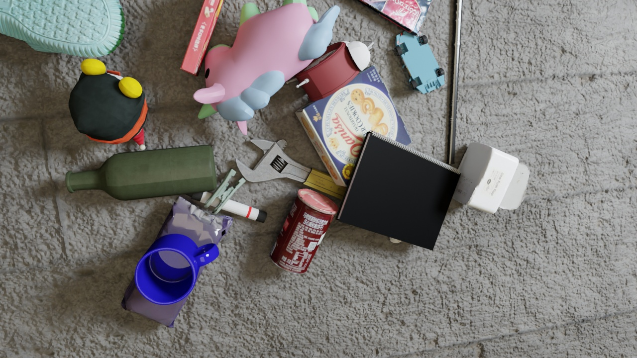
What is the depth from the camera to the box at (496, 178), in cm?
79.0
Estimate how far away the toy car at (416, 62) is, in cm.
75.7
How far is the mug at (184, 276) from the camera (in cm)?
65.1
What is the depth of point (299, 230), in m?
0.702
